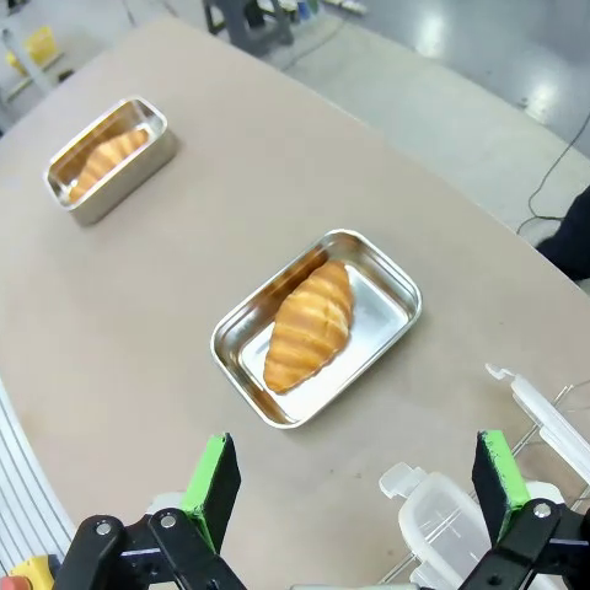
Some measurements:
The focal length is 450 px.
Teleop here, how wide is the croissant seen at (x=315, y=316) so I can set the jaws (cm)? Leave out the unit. 7.1
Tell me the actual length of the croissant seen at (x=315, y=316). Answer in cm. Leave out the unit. 11.8
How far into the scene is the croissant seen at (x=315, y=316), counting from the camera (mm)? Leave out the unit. 418
